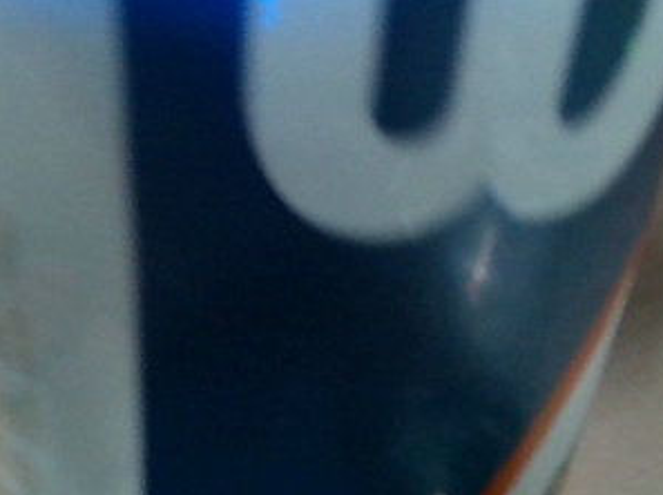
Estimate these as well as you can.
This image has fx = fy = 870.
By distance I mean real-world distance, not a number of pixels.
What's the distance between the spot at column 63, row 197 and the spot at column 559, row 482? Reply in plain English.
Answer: 10.4 centimetres or so.
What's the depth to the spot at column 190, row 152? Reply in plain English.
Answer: Its depth is about 11.8 centimetres.
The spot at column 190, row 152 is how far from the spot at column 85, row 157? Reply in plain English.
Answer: Close to 1.5 centimetres.
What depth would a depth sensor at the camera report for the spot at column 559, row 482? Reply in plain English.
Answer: About 16.3 centimetres from the camera.
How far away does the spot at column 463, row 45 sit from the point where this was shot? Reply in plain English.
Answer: The camera is 11.7 centimetres from the spot at column 463, row 45.
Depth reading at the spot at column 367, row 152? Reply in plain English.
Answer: Roughly 12.1 centimetres.
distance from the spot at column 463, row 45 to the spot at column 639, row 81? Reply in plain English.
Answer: It's about 2.7 centimetres.
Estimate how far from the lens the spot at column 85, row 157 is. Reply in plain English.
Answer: That's 12.0 centimetres.
